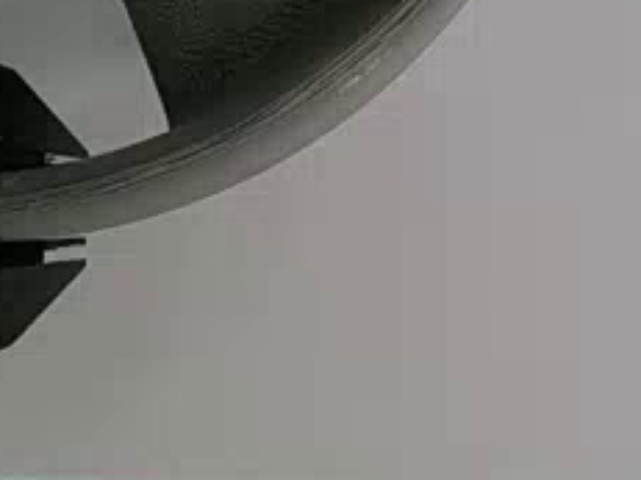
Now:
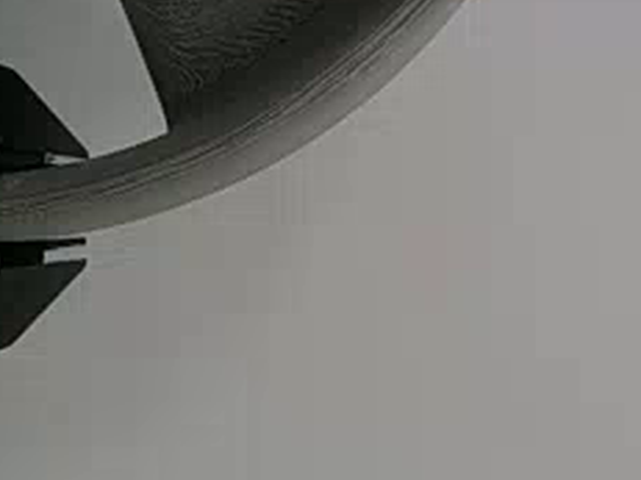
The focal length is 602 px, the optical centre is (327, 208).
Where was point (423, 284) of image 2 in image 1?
[433, 277]
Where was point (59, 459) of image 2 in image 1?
[193, 369]
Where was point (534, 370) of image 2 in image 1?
[500, 339]
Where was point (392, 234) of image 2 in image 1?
[416, 243]
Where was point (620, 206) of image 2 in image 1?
[570, 237]
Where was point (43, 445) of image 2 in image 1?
[183, 360]
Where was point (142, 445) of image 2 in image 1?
[246, 365]
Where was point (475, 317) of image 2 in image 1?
[466, 302]
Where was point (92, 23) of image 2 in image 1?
hidden
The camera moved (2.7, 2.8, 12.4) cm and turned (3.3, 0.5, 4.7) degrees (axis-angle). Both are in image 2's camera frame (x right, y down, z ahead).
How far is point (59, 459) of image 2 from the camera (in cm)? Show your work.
Same point in image 1: (193, 369)
Lens distortion: small
Corrected for the turn = (193, 369) rotated by (-3.3, -0.5, -4.7) degrees = (200, 418)
Parallax in x = 200 - 59 = 141 px
Pixels from centre = 200 - 327 = -127 px
Depth = (focal length * move right - pixels from centre * move ahead) / parallax = (602 * 2.7 - (-127) * 12.4) / 141 = (1625.4 - (-1574.8)) / 141 = 3200.2 / 141 = 22.7 cm
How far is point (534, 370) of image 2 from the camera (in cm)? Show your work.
Same point in image 1: (500, 339)
Lens distortion: small
Corrected for the turn = (500, 339) rotated by (-3.3, -0.5, -4.7) degrees = (508, 361)
Parallax in x = 508 - 534 = -26 px
Pixels from centre = 508 - 327 = 181 px
Depth = (focal length * move right - pixels from centre * move ahead) / parallax = (602 * 2.7 - 181 * 12.4) / (-26) = (1625.4 - 2244.4) / (-26) = -619 / (-26) = 23.8 cm
